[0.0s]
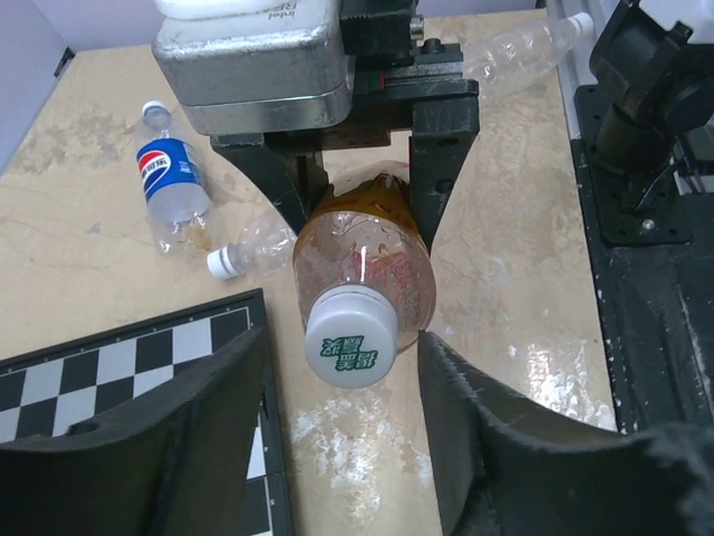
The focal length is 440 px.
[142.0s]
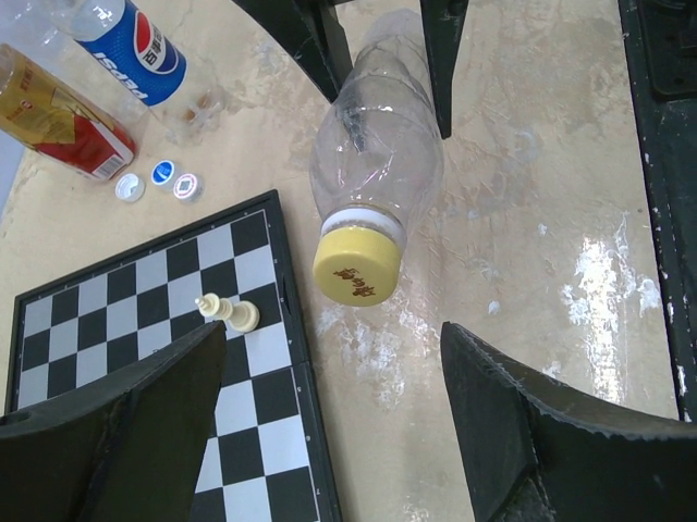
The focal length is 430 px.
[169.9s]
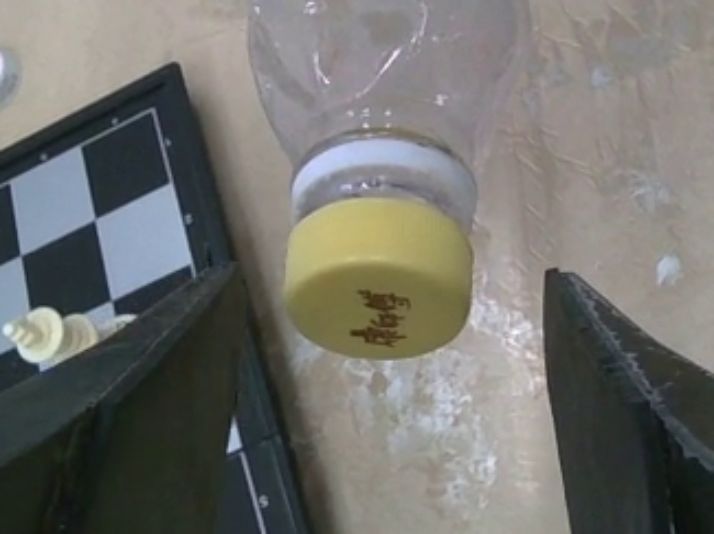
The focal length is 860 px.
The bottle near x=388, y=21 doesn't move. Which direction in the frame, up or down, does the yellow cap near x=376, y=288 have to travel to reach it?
Up

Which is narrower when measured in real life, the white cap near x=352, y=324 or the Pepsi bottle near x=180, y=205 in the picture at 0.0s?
The white cap

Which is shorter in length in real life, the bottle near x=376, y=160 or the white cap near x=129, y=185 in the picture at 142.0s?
The white cap

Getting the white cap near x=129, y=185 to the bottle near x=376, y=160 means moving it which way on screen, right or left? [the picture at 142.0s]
Right

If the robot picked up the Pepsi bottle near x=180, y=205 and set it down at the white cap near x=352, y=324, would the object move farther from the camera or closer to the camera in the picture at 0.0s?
Closer

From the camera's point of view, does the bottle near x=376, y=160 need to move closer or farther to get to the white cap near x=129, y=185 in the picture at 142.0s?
Farther

